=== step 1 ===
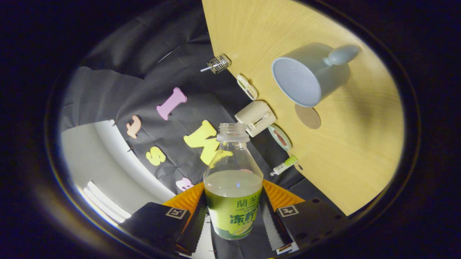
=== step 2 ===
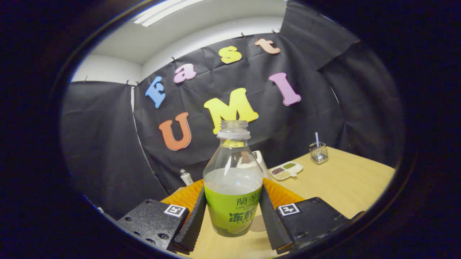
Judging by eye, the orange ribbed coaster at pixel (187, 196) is 9 cm from the camera.
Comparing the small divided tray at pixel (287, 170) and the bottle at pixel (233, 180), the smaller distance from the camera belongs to the bottle.
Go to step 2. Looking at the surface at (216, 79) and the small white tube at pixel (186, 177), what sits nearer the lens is the small white tube at pixel (186, 177).
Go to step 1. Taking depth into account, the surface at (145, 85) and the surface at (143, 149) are 74 cm apart.
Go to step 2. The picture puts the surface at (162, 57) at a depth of 90 cm.
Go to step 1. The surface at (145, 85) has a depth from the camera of 75 cm.
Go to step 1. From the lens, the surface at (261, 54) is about 28 cm away.
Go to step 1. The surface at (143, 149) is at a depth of 92 cm.
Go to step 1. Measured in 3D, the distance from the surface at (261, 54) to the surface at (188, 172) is 113 cm.
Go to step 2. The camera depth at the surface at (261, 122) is 75 cm.
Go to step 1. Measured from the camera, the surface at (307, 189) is 76 cm away.
